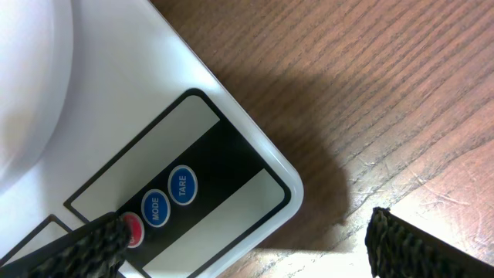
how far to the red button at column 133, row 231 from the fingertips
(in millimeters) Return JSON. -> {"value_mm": 43}
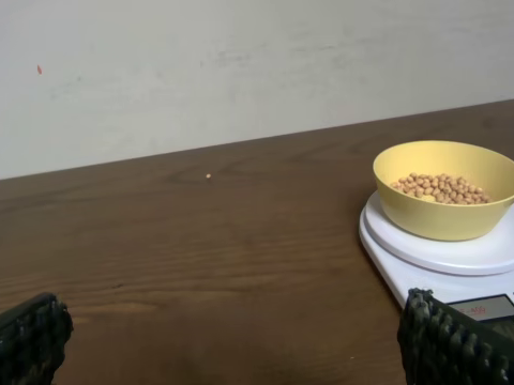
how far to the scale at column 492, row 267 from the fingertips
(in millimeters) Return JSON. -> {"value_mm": 272}
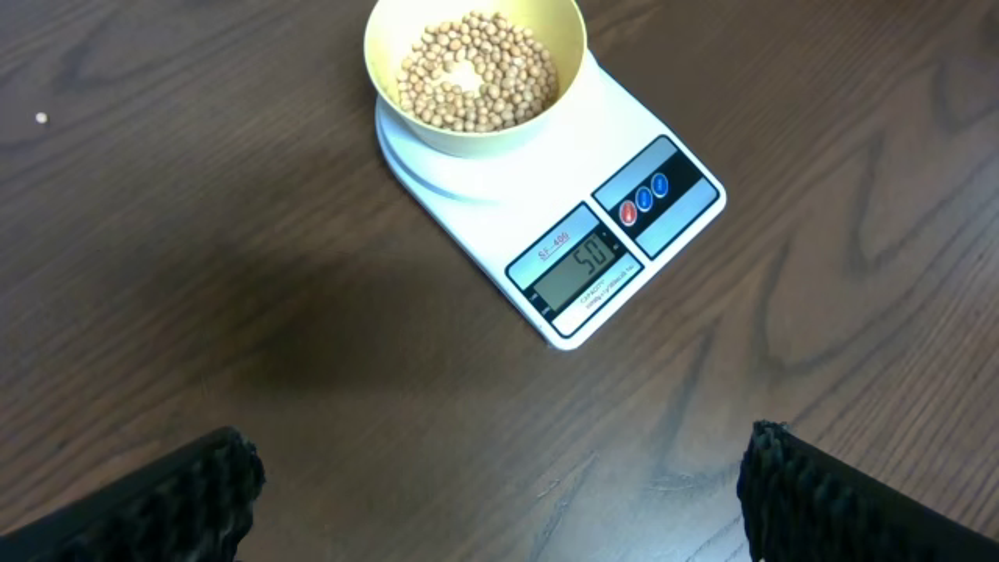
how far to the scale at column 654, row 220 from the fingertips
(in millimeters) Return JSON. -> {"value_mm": 248}
